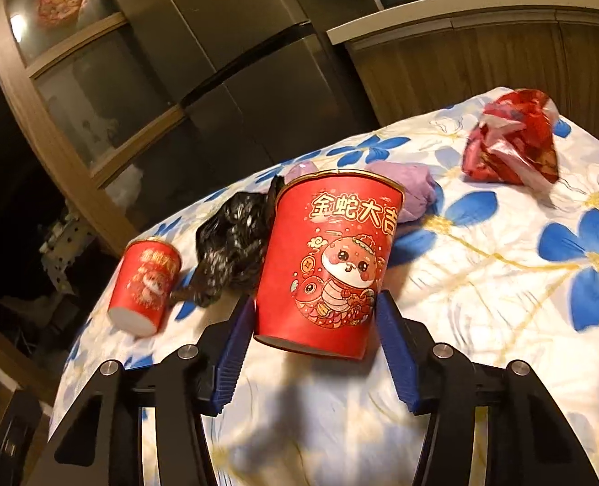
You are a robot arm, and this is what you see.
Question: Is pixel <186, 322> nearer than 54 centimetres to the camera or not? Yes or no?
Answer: yes

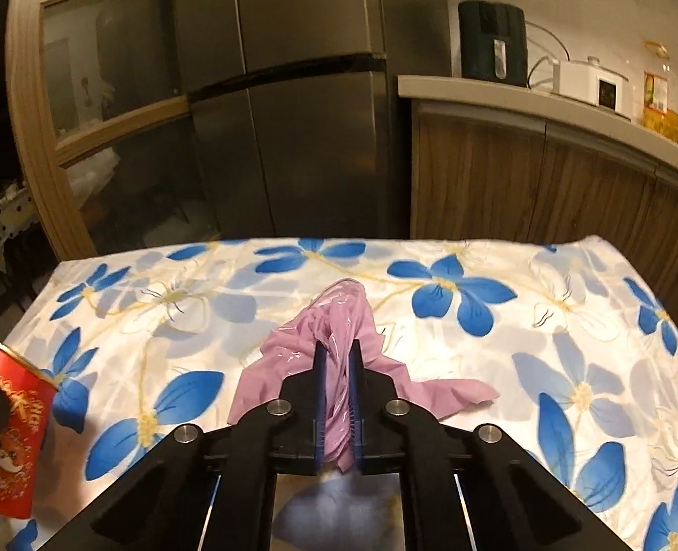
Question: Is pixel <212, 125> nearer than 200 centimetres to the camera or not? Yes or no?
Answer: yes

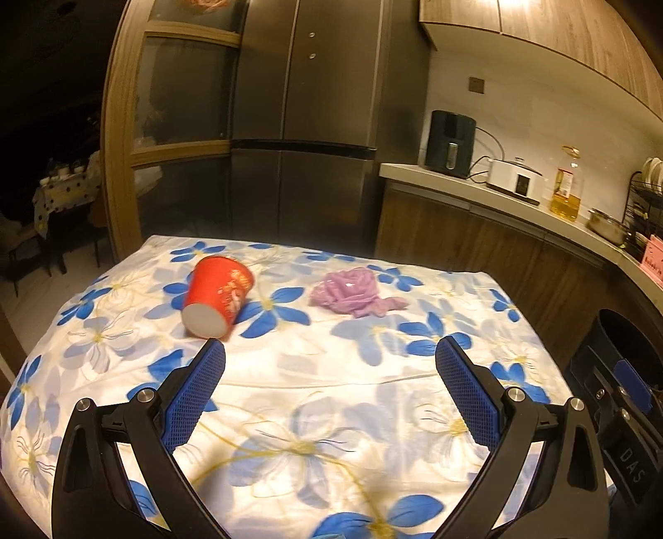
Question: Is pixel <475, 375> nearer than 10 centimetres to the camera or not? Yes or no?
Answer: yes

